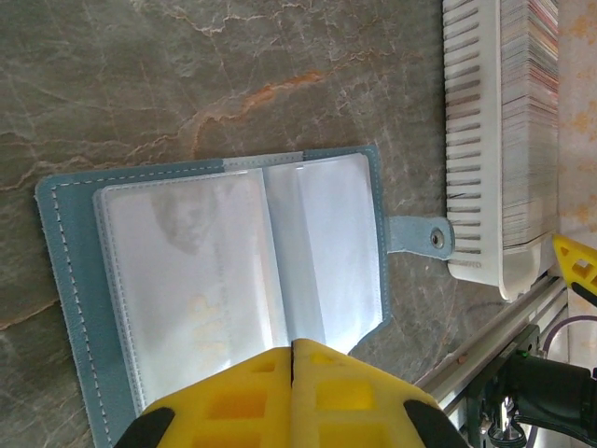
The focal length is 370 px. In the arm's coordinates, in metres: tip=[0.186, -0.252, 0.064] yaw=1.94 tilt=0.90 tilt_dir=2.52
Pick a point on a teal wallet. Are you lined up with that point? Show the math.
Teal wallet: pixel (215, 271)
Spot straight below the gripper: (204, 327)
Offset right in the image ~ 0.004 m
Offset up in the image ~ 0.020 m
Image right, in the arm's axes = (cos(yaw), sin(yaw)) = (cos(1.94), sin(1.94)) = (-0.361, 0.933)
Image up, in the arm's axes = (-sin(yaw), cos(yaw)) = (-0.933, -0.361)
Move = offset right * image right + offset up * image up = 0.004 * (-0.361, 0.933) + 0.020 * (-0.933, -0.361) = (-0.020, -0.003) m
New position = tip + move = (0.186, -0.252) + (-0.020, -0.003) = (0.166, -0.255) m
Length of the move = sqrt((-0.020)**2 + (-0.003)**2) = 0.02022 m
Lined up (within 0.02 m)? 0.02022 >= 0.02, so no
